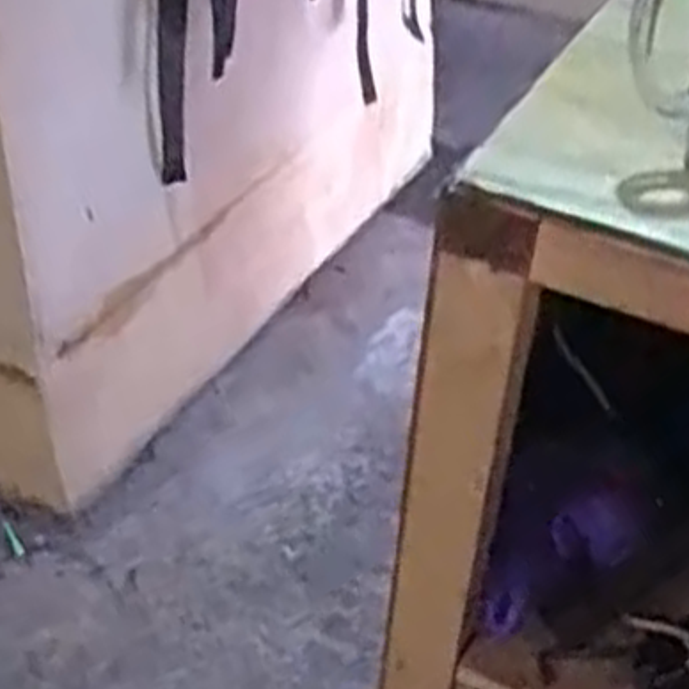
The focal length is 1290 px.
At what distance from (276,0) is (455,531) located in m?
1.21

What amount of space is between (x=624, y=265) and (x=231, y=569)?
46.32 inches

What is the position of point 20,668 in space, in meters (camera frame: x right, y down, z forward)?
(-0.393, 0.392, 1.525)

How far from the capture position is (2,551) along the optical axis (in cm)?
165.2

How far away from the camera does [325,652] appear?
5.174 ft

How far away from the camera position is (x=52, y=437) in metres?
1.66

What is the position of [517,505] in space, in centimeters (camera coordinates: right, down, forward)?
(10.1, 9.4, 75.1)

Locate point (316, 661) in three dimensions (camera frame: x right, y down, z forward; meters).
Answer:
(-0.034, 0.393, 1.575)

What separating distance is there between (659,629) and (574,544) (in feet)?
0.25

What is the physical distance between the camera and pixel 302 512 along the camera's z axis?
5.799ft

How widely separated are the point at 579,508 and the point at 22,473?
1076 mm

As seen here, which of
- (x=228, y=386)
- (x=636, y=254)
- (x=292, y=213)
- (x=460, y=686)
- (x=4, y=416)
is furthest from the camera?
(x=292, y=213)

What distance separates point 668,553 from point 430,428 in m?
0.19

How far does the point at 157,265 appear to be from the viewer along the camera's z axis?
5.896ft

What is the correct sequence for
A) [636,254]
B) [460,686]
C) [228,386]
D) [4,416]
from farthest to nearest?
[228,386] > [4,416] > [460,686] > [636,254]

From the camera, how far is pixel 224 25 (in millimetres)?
1733

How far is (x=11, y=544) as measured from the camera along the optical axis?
1665 mm

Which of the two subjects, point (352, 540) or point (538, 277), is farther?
point (352, 540)

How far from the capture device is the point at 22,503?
169.2cm

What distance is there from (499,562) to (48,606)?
3.172 ft

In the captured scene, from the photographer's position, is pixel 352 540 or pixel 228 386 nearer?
pixel 352 540

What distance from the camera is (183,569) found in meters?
1.67

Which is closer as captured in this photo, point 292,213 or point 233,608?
point 233,608
